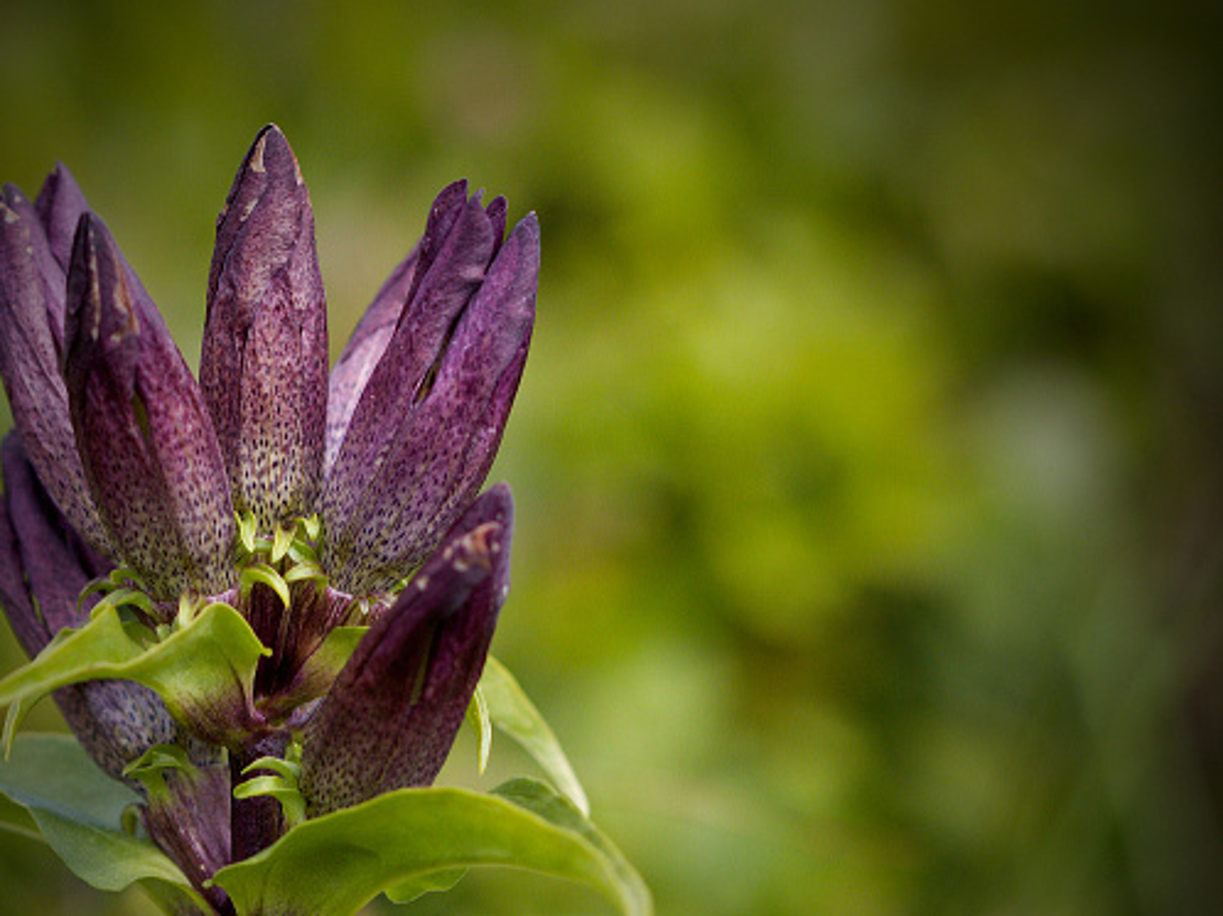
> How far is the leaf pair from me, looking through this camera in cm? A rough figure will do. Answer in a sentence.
It's 14 centimetres away.
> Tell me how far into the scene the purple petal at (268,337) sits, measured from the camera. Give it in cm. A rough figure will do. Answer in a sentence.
It's about 14 centimetres away.
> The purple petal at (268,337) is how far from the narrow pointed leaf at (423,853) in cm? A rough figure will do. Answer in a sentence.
It's about 5 centimetres.
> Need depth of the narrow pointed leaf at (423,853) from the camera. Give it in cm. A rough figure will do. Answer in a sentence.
The depth is 14 centimetres.
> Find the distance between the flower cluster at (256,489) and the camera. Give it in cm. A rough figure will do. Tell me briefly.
15 centimetres, roughly.
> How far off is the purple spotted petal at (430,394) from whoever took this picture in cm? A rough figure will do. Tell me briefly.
About 15 centimetres from the camera.
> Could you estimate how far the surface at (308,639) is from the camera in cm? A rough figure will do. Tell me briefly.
Roughly 15 centimetres.
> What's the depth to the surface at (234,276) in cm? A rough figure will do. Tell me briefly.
Somewhere near 14 centimetres.
